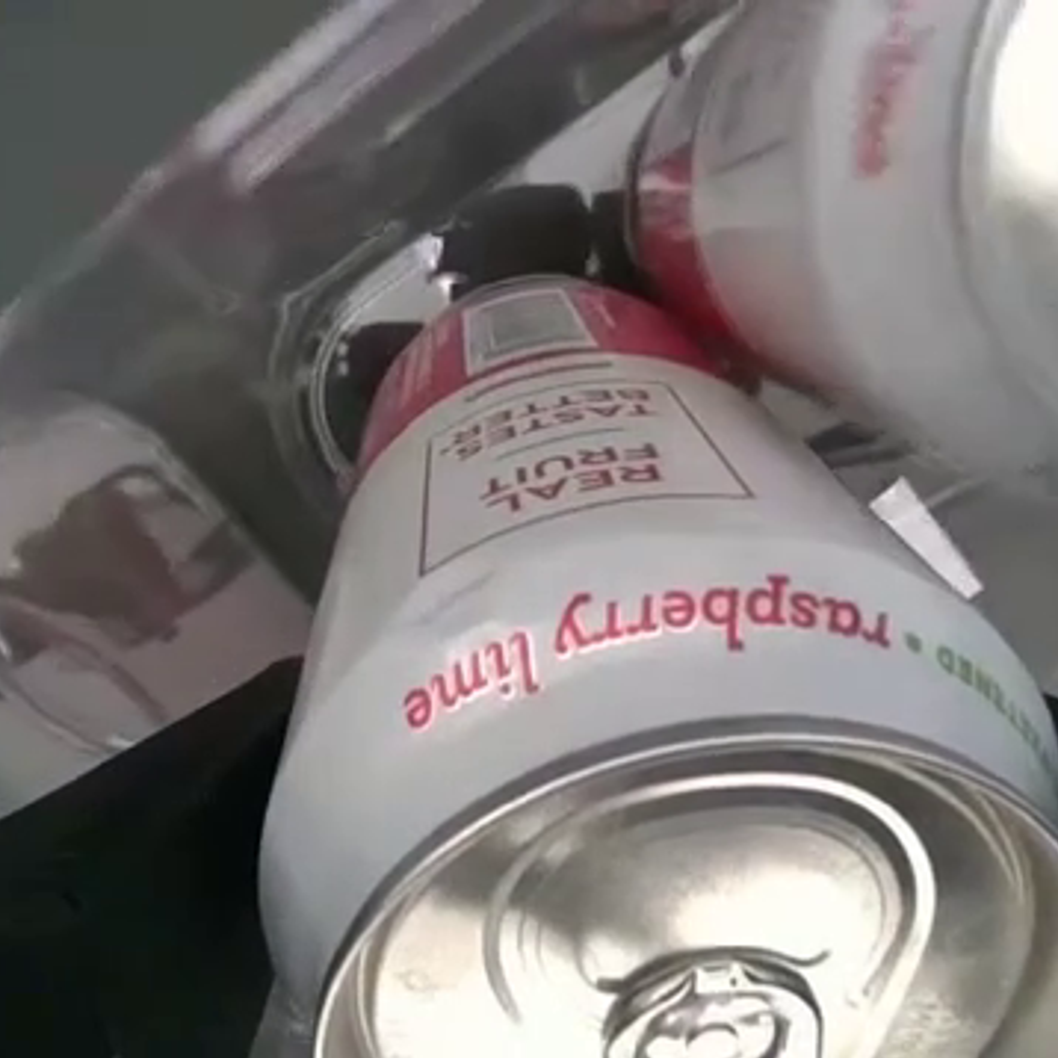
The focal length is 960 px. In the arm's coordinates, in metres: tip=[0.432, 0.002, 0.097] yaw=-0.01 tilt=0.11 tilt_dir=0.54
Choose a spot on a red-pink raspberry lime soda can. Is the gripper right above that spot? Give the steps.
Red-pink raspberry lime soda can: at (648, 710)
Spot straight below the gripper: (623, 708)
Gap right in the picture ≈ -0.006 m, ignoring height (the point only appears right of the landing spot because of the viewpoint)
Gap up in the picture ≈ 0.022 m
Picture right, in the arm's axes = (cos(yaw), sin(yaw)) = (cos(-0.01), sin(-0.01)) = (1.000, -0.010)
Picture up, in the arm's axes = (-sin(yaw), cos(yaw)) = (0.010, 1.000)
Move = gap right × picture right + gap up × picture up = -0.006 × (1.000, -0.010) + 0.022 × (0.010, 1.000) = (-0.006, 0.022) m
New position = tip + move = (0.432, 0.002) + (-0.006, 0.022) = (0.426, 0.024) m
Distance to move = √((-0.006)² + 0.022²) = 0.023 m
Lined up (within 0.02 m)? 0.023 ≥ 0.02, so no
